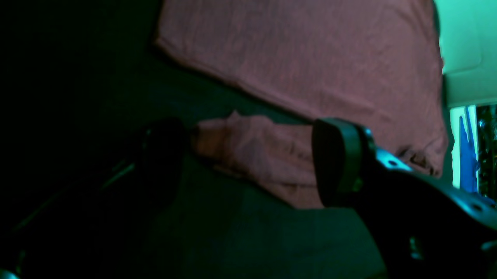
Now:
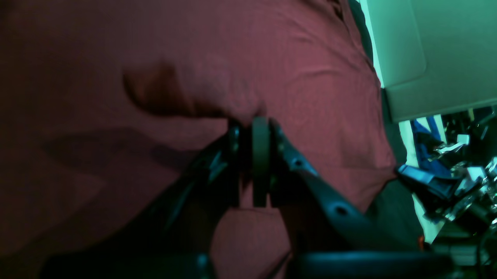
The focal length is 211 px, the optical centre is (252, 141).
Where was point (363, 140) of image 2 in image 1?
[425, 96]
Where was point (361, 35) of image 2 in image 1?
[434, 14]
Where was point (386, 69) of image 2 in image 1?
[448, 57]
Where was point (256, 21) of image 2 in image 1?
out of view
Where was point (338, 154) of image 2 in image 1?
[408, 88]
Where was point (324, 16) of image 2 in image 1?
out of view
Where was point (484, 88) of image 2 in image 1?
out of view
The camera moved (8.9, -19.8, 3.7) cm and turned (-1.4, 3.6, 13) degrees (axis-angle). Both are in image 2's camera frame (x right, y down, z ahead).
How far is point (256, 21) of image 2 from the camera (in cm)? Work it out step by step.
Match in image 1: out of view, so can't triangulate
Estimated depth ≈ 29.7 cm
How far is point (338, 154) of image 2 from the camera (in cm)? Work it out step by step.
Match in image 1: (408, 88)
Lens distortion: small
With the camera's turn undone = (408, 88) rotated by (1.4, -3.6, -13) degrees = (374, 54)
Parallax in y = 54 − 154 = -100 px
Pixels from centre = 54 − 141 = -87 px
Depth = (focal length × move down − pixels from centre × move ahead) / parallax = (211 × (-19.8) − (-87) × 3.7) / (-100) = (-4177.8 − (-321.9)) / (-100) = -3855.9 / (-100) = 38.6 cm
